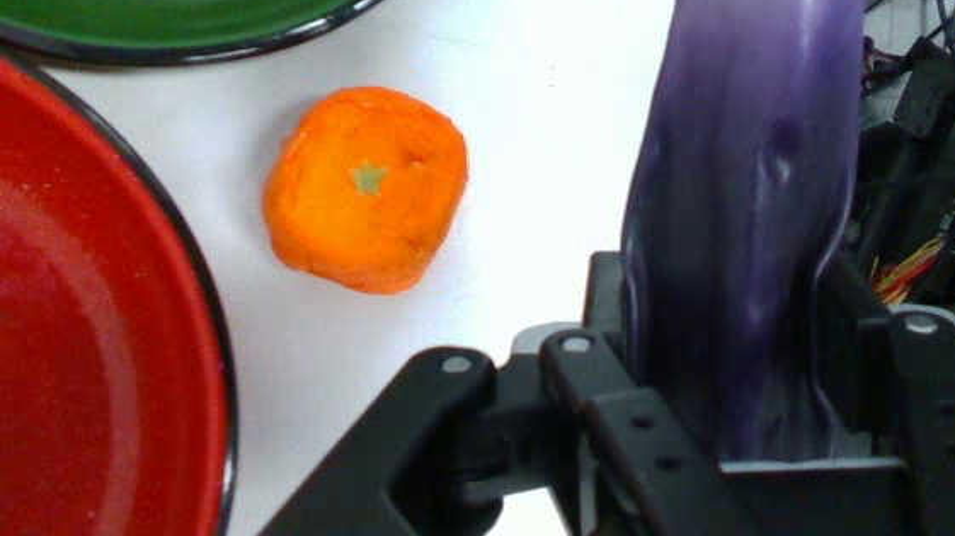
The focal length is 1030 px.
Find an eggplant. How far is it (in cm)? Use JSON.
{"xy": [739, 198], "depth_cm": 16.2}
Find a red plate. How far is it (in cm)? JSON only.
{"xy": [114, 353], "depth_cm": 30.2}
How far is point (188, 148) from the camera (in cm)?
32.3
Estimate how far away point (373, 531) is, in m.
0.105
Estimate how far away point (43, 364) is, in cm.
29.7
